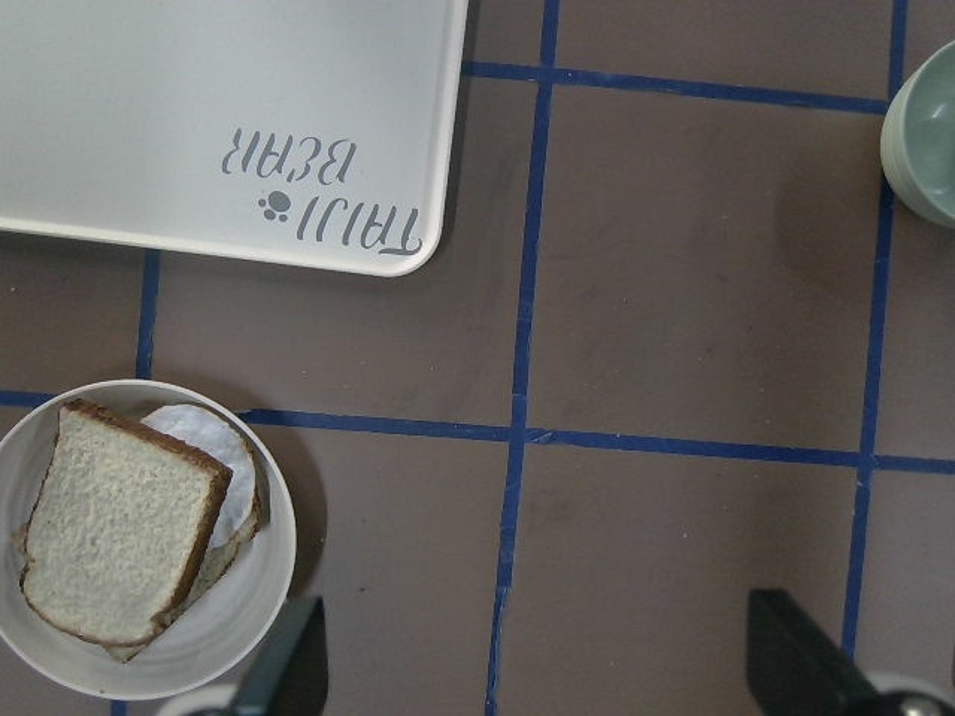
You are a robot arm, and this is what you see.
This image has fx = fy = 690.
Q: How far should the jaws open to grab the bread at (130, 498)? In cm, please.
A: approx. 10.8 cm
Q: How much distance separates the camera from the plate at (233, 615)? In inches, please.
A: approx. 17.5 in
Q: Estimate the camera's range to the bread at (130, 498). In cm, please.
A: approx. 40.8 cm
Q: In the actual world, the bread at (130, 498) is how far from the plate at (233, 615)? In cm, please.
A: approx. 10.2 cm
